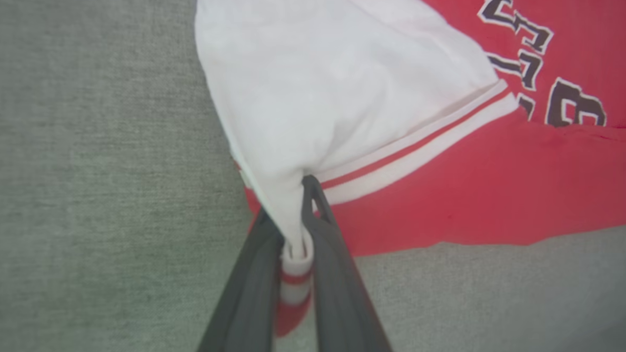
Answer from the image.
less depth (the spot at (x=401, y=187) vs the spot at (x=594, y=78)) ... the spot at (x=401, y=187)
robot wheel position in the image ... can't see any robot wheel
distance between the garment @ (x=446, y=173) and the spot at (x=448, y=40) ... 2.7 in
